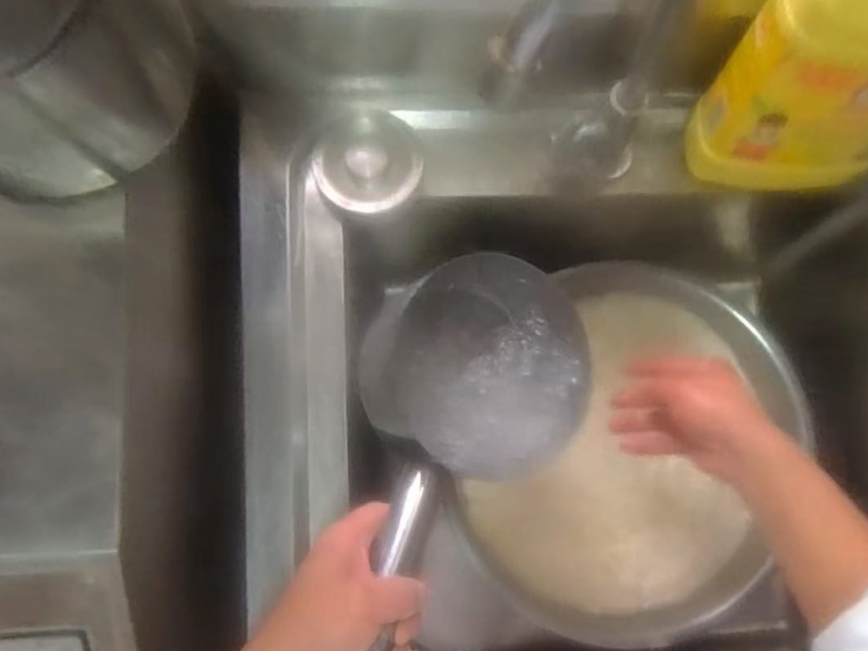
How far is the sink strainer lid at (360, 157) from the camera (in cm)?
48.2
